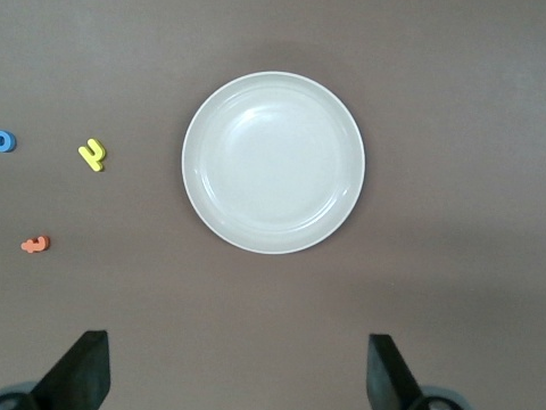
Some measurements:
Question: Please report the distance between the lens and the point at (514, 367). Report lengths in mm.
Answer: 529 millimetres.

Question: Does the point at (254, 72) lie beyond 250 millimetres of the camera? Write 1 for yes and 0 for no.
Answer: 1

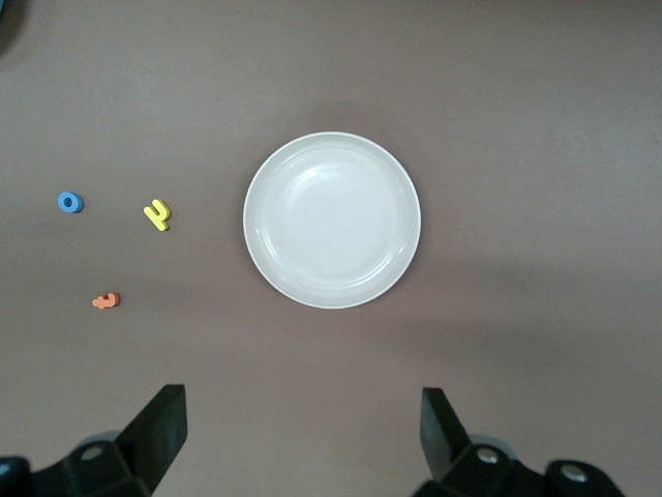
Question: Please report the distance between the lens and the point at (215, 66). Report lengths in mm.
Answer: 447 millimetres.

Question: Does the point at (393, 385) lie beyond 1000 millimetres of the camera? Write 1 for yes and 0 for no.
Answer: 0

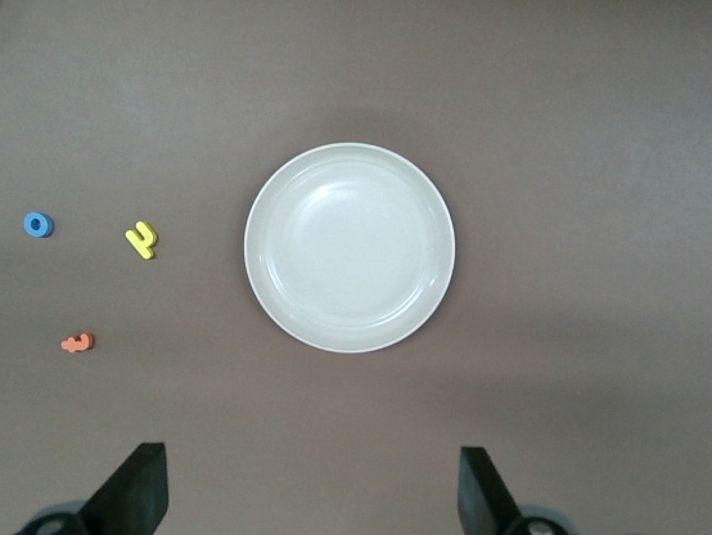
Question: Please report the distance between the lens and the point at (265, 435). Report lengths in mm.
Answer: 525 millimetres.

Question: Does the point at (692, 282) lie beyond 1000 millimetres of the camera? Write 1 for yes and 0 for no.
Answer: 0

